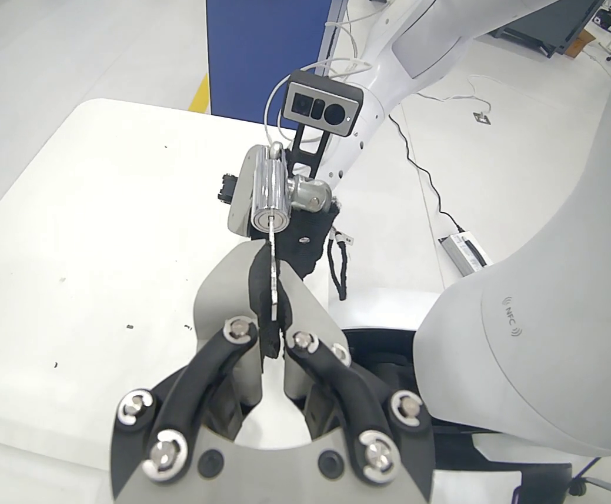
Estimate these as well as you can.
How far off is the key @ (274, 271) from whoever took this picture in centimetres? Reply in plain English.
Maybe 13 centimeters.
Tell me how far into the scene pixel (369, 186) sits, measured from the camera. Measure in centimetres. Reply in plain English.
I'd say 160 centimeters.
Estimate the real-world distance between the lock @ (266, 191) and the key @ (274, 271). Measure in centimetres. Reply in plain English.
Just about 5 centimeters.
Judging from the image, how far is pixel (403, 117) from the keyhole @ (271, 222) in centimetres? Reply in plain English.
Just about 224 centimeters.
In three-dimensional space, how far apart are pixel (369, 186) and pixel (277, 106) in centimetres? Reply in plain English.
About 70 centimeters.
